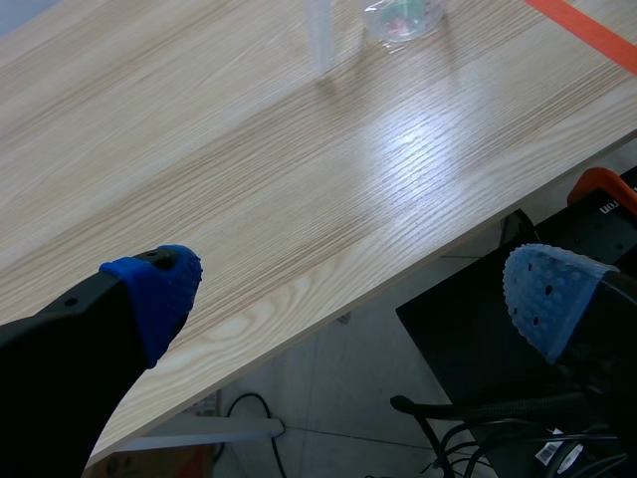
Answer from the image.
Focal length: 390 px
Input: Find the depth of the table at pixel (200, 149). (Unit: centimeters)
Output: 36.0 centimeters
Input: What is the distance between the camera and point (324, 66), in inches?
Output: 13.7 inches
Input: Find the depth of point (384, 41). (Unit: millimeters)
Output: 352 millimeters
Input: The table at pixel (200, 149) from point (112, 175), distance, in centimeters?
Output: 9.4 centimeters
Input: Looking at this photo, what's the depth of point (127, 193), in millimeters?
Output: 362 millimeters
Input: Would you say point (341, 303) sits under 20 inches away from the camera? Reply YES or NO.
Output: YES
